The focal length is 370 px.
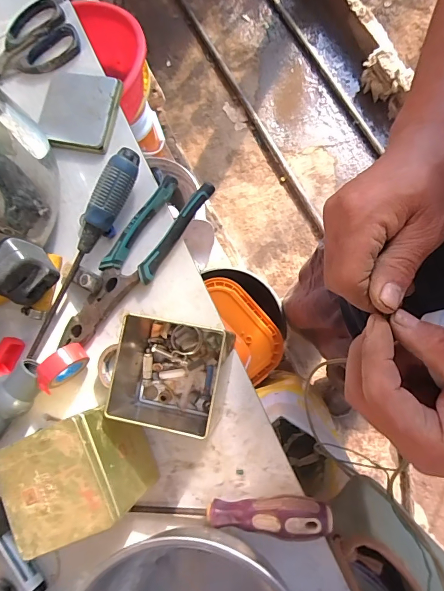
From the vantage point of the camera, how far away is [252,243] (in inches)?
54.53

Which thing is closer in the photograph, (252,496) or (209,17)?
(252,496)

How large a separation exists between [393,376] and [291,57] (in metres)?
1.723

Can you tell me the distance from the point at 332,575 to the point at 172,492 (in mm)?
159

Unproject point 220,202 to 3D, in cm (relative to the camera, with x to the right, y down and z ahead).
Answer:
(-0.5, -36.8, 144.4)

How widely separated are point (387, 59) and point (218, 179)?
760mm

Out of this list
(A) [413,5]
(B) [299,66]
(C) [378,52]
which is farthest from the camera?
(A) [413,5]

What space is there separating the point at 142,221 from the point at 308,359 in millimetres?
1030

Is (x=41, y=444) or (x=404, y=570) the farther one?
(x=404, y=570)

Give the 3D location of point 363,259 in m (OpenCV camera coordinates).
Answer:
(0.086, -0.022, 0.221)

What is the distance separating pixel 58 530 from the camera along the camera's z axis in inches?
10.77

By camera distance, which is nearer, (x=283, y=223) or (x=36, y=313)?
(x=36, y=313)

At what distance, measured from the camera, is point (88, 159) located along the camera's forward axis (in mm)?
407

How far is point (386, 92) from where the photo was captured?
4.598 ft

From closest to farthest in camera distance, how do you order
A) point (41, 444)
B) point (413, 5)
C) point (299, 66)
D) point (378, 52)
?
1. point (41, 444)
2. point (378, 52)
3. point (299, 66)
4. point (413, 5)

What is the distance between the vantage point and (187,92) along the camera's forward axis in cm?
159.7

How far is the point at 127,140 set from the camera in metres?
0.402

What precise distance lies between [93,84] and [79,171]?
0.096 m

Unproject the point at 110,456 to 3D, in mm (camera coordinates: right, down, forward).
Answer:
(-89, 128, 291)

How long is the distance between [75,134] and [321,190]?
46.01 inches

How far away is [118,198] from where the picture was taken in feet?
1.187

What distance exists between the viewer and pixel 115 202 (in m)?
0.361

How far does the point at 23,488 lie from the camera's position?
0.281 meters
